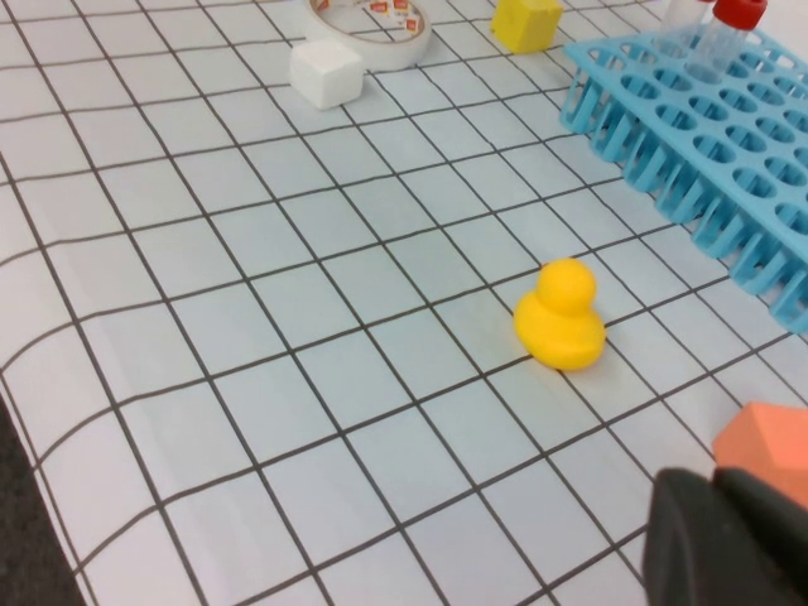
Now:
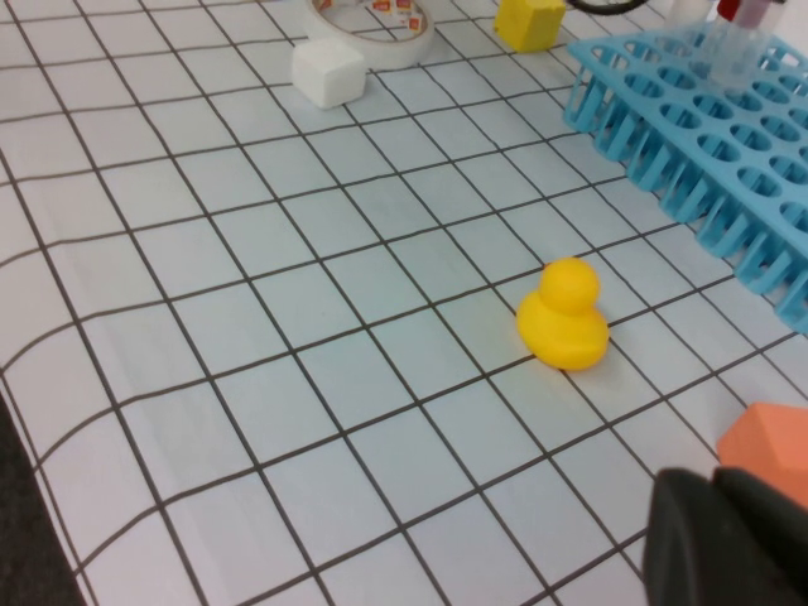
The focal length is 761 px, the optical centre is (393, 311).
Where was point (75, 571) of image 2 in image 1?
[74, 570]
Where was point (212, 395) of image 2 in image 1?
[211, 395]
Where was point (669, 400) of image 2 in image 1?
[665, 400]
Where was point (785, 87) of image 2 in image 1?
[780, 89]
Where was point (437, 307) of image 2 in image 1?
[435, 307]
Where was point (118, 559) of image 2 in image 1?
[117, 558]
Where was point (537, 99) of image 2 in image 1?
[533, 100]
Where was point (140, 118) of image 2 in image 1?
[139, 118]
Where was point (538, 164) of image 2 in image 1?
[535, 165]
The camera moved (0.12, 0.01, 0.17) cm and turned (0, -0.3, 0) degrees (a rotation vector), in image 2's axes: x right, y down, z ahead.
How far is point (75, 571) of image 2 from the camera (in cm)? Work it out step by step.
Match in image 1: (74, 570)
Lens distortion: small
Without the rotation = (74, 570) rotated by (0, 0.3, 0) degrees = (79, 569)
Parallax in x = 79 - 75 = 4 px, too small to triangulate
Depth by eye ≈ 27.7 cm
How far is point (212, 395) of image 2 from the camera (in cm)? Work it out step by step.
Match in image 1: (211, 395)
Lens distortion: small
Without the rotation = (211, 395) rotated by (0, 0.3, 0) degrees = (215, 395)
Parallax in x = 215 - 212 = 3 px, too small to triangulate
Depth by eye ≈ 33.3 cm
